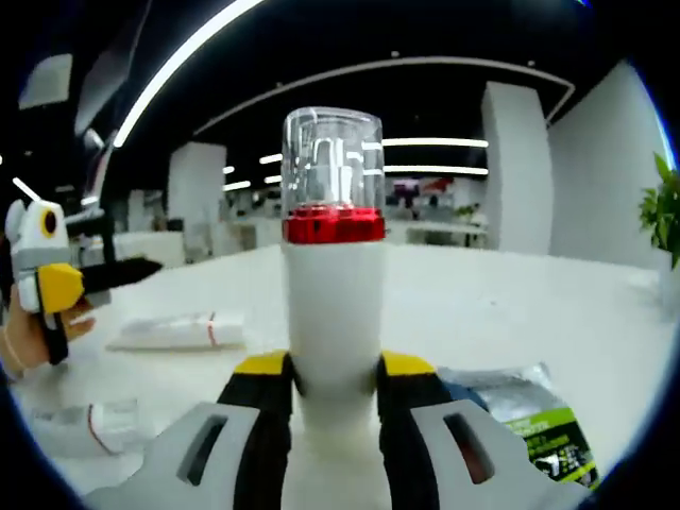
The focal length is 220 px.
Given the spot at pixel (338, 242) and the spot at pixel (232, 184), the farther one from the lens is the spot at pixel (232, 184).
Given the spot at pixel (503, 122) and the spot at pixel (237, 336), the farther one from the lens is the spot at pixel (503, 122).
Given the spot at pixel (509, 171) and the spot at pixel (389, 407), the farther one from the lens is the spot at pixel (509, 171).
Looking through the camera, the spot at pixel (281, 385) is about 7.5 cm away.
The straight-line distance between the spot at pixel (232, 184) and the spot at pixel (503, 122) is 490.3 cm.
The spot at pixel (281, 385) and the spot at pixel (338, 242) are 5.8 cm apart.
